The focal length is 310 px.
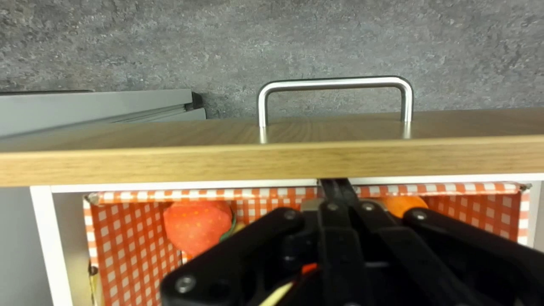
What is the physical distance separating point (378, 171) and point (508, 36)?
40.25 inches

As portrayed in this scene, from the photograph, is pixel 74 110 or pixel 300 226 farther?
pixel 74 110

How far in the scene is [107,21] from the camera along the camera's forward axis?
3.168ft

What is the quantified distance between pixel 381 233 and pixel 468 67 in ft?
3.321

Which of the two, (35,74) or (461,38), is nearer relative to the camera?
(461,38)

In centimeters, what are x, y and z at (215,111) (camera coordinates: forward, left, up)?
(99.1, 18.4, 13.4)

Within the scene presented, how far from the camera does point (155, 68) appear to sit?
0.981m

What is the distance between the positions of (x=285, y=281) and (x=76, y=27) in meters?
1.148

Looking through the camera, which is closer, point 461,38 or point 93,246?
point 93,246

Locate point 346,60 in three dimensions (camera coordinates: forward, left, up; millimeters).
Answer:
(933, -220, 279)

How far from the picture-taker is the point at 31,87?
1023mm

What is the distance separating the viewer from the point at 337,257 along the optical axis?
0.091m

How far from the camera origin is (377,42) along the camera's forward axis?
918 mm

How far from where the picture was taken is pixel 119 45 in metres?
0.976

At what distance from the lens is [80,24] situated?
974 mm

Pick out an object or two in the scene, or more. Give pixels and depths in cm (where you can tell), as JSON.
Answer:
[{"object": "red strawberry-like plush", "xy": [198, 225]}, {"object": "drawer handle", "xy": [336, 84]}, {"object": "red-checked basket", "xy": [123, 242], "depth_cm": 24.9}]

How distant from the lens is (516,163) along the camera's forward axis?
15.0cm

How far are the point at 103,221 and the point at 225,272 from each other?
178mm
